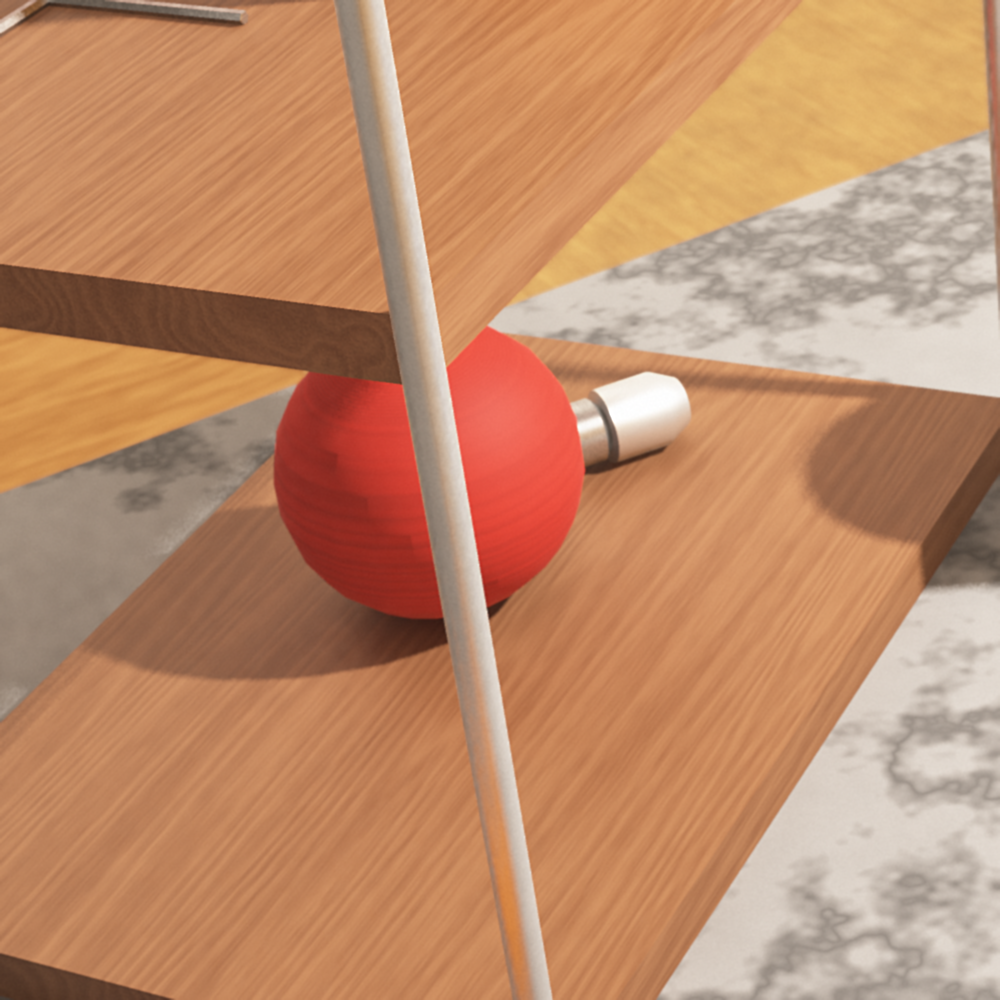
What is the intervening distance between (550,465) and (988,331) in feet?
0.687

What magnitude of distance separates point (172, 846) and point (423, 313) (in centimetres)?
23.7

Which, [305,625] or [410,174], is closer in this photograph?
[410,174]

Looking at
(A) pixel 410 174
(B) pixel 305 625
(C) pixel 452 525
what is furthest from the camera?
(B) pixel 305 625

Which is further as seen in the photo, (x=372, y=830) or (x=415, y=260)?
(x=372, y=830)

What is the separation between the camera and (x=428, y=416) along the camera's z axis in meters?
0.517

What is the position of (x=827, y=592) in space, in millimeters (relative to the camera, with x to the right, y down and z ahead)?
(86, 24, 755)

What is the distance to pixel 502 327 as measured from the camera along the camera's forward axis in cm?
93.6

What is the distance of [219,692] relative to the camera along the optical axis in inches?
29.72

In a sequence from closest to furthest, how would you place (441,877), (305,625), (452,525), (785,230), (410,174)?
(410,174) → (452,525) → (441,877) → (305,625) → (785,230)

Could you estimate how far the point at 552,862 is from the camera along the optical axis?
2.219ft

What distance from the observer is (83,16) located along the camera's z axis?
2.160 ft

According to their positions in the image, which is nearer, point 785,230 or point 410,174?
point 410,174

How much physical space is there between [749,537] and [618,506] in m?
0.042

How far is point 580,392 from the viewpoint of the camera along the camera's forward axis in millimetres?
863

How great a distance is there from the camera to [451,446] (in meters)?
0.522

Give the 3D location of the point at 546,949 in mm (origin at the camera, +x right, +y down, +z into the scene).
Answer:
(10, 101, 650)

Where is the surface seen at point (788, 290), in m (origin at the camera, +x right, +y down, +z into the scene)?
(0.093, -0.068, 0.930)

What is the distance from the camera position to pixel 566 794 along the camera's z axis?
0.698 m

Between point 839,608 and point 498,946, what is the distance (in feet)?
0.488

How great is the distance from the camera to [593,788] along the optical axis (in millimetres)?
698

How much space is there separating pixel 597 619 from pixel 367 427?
84mm

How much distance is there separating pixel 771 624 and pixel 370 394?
0.393 feet
